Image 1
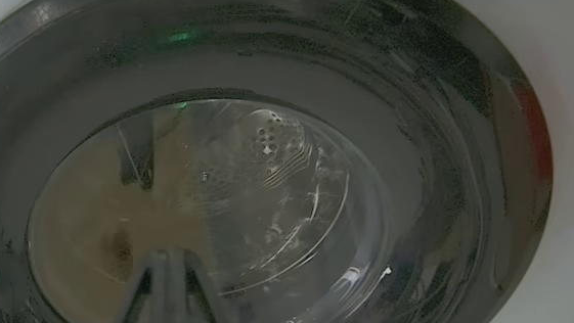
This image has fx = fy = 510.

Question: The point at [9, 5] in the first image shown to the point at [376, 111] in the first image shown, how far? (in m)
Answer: approximately 0.240 m

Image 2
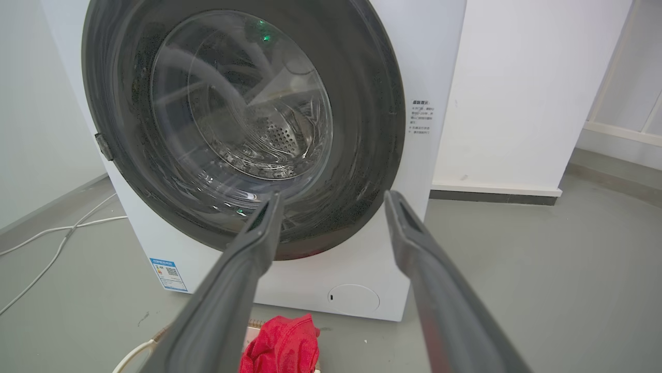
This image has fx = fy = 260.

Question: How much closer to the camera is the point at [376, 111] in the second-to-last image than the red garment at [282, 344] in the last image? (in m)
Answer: 0.075 m

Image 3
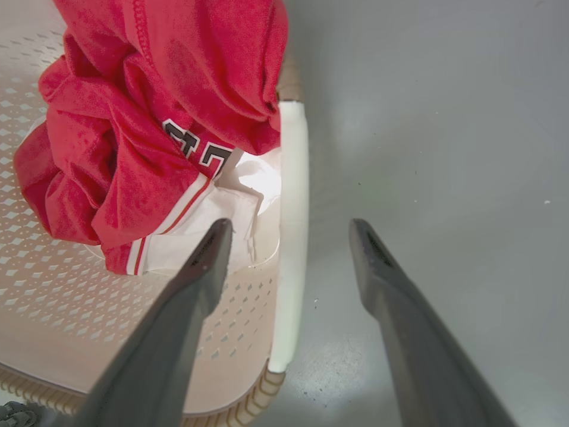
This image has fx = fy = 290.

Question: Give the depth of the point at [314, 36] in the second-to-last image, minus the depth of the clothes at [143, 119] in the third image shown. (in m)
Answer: 0.092 m

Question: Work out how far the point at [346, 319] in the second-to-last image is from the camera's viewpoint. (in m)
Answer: approximately 0.606 m

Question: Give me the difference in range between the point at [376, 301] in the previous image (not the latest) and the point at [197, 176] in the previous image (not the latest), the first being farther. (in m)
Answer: approximately 0.074 m

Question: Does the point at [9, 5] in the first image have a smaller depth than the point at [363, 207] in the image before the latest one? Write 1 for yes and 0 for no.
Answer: 1

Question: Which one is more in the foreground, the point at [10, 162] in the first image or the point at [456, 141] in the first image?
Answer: the point at [10, 162] in the first image

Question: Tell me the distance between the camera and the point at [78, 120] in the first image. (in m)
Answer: approximately 0.312 m

